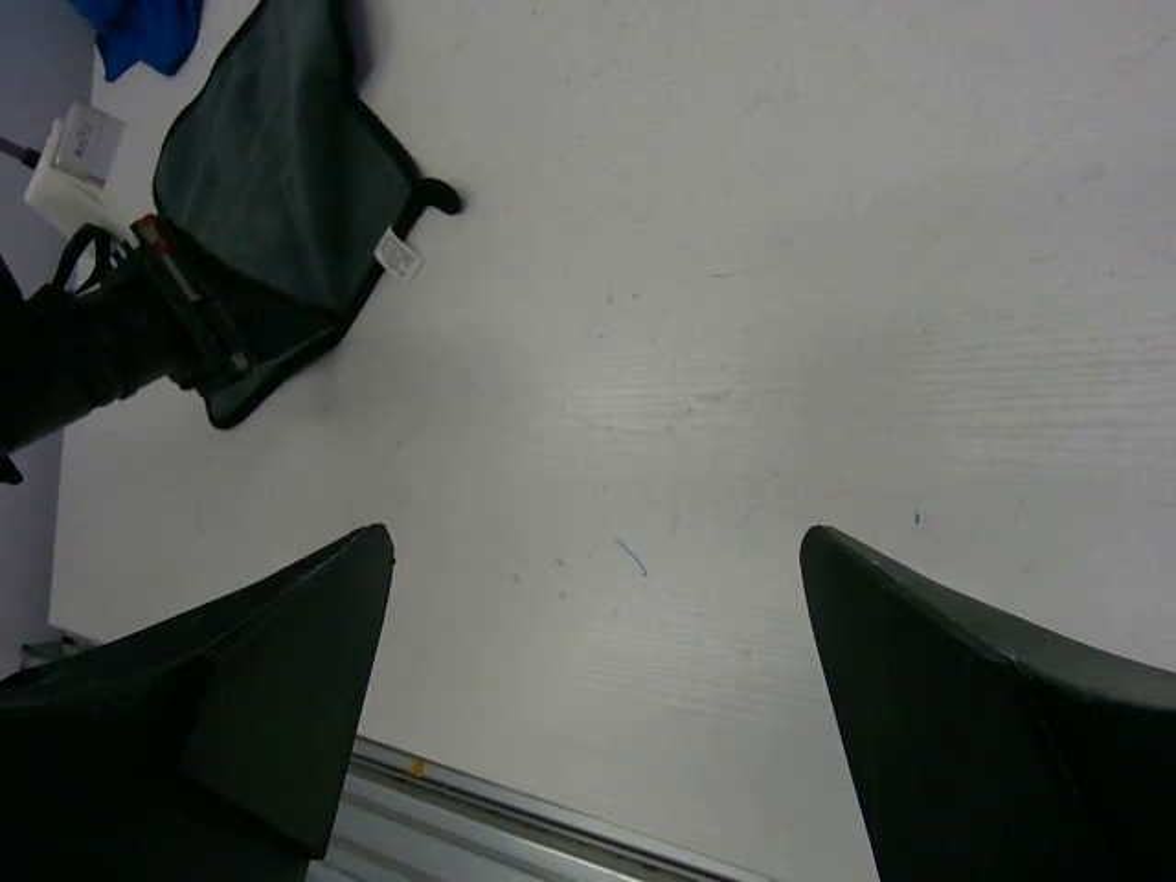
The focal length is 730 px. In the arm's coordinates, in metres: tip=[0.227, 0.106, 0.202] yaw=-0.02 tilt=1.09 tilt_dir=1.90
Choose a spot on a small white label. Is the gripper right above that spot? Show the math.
Small white label: pixel (397, 256)
Spot straight below the gripper: (842, 535)
Offset right in the picture ~ -0.272 m
Offset up in the picture ~ 0.177 m
Picture right, in the arm's axes = (cos(yaw), sin(yaw)) = (cos(-0.02), sin(-0.02)) = (1.000, -0.020)
Picture up, in the arm's axes = (-sin(yaw), cos(yaw)) = (0.020, 1.000)
Move = offset right * picture right + offset up * picture up = -0.272 * (1.000, -0.020) + 0.177 * (0.020, 1.000) = (-0.268, 0.182) m
Goal = tip + move = (0.227, 0.106) + (-0.268, 0.182) = (-0.041, 0.288) m
Distance to move = sqrt((-0.268)**2 + 0.182**2) = 0.324 m
Lined up (within 0.02 m)? 0.324 >= 0.02, so no
